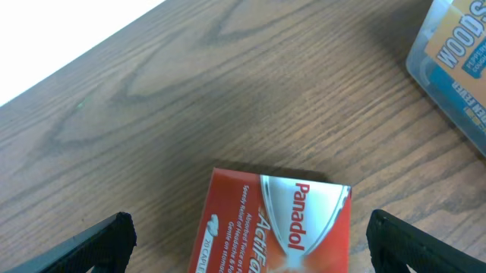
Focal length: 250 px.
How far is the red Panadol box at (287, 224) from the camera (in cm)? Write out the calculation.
Physical size ≈ 8.5 cm
Endpoints: (201, 220), (348, 228)
Size in pixels = √((348 - 201)² + (228 - 220)²) = 147 px
Depth = focal length × physical size / size in pixels = 250 × 8.5 / 147 = 14.5 cm
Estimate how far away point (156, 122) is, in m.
0.23
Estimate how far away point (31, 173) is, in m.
0.24
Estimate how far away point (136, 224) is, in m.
0.19
